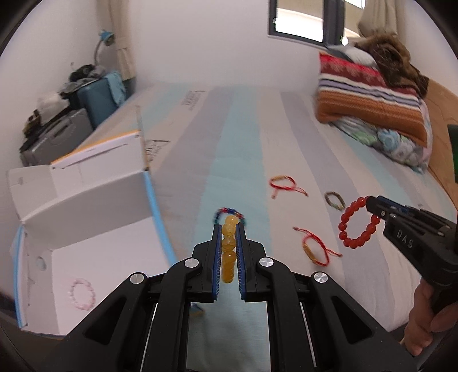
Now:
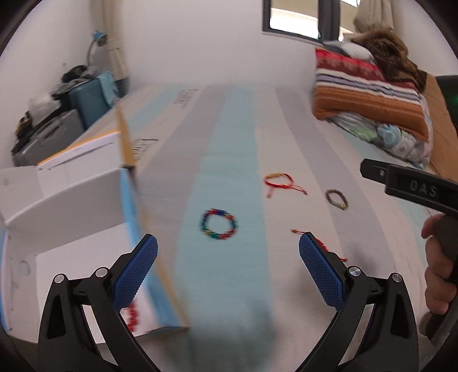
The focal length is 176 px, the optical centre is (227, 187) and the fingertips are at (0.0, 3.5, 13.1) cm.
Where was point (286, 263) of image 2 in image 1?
[289, 256]
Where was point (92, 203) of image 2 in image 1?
[114, 202]
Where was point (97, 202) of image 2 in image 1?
[119, 201]
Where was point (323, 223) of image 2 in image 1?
[321, 222]
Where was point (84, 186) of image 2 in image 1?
[108, 186]
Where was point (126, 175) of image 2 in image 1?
[149, 177]
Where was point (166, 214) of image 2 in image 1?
[182, 212]
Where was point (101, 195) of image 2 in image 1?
[123, 194]
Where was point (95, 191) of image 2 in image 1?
[118, 191]
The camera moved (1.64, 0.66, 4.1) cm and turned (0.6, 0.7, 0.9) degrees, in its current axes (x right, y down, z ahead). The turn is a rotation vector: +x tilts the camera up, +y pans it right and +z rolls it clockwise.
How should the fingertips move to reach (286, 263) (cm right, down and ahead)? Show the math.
In image 1: (289, 256)
Lens distortion: too large to triangulate
Depth: about 25.5 cm
Right of the camera: about 9.5 cm
Down from the camera: about 12.2 cm
From the fingertips = (right, down, depth) - fingertips = (9.5, 12.2, 25.5) - (0.0, 3.5, 13.1) = (9.5, 8.7, 12.4) cm
Between the fingers? no
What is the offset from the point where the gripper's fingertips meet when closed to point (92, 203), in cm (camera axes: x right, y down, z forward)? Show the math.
In image 1: (114, 202)
Lens distortion: too large to triangulate
Depth: about 23.7 cm
Right of the camera: about -23.4 cm
Down from the camera: about 2.8 cm
From the fingertips = (right, down, depth) - fingertips = (-23.4, 2.8, 23.7) - (0.0, 3.5, 13.1) = (-23.4, -0.7, 10.6) cm
Between the fingers? no
